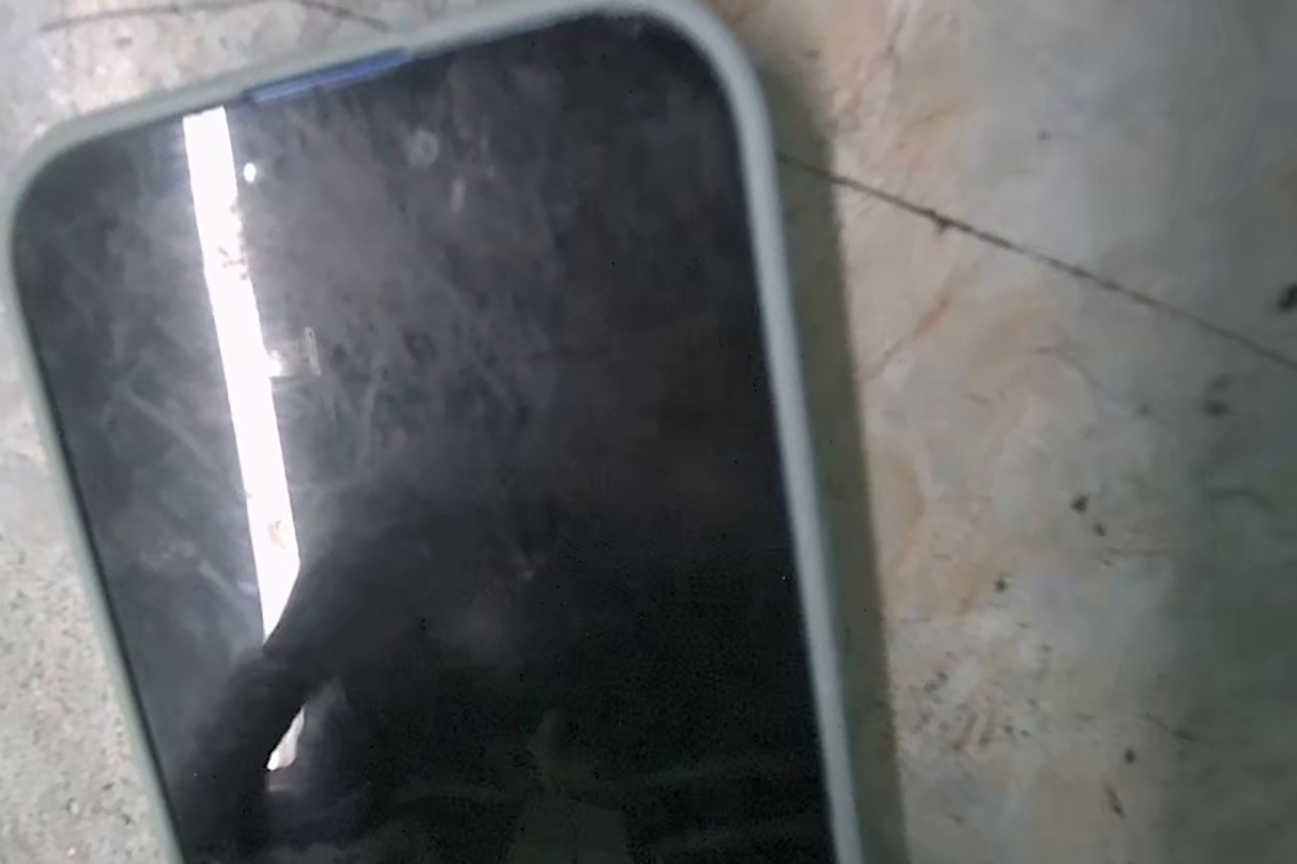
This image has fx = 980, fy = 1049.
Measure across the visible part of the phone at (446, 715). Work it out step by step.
Physical span ≈ 7.3 cm
Edges: (145, 755), (836, 664)
Apparent span = √((836 - 145)² + (755 - 664)²) = 697 px
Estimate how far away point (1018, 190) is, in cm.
9.3
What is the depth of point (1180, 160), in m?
0.091
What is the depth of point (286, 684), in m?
0.104
